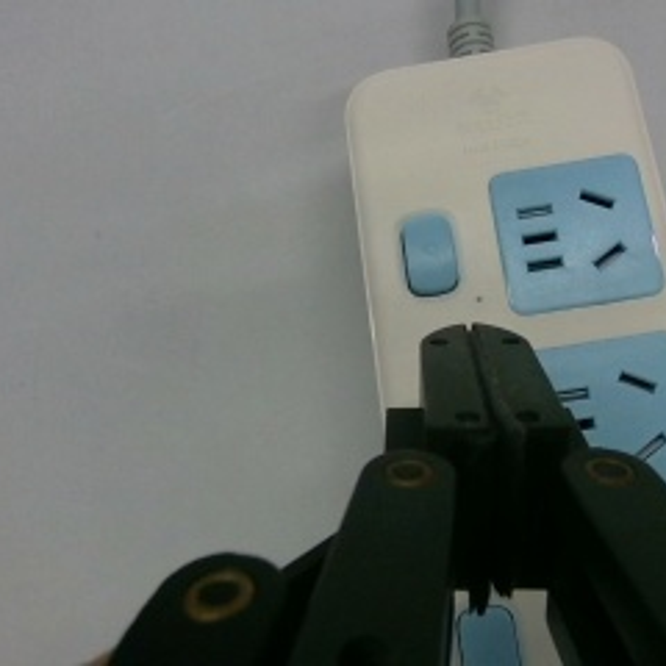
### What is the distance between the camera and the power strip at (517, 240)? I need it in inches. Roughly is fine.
around 5 inches

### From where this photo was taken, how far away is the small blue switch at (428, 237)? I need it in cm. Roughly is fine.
around 14 centimeters

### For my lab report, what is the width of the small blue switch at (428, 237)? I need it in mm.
around 12 millimeters

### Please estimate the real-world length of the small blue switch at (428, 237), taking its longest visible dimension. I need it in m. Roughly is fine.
around 0.02 meters

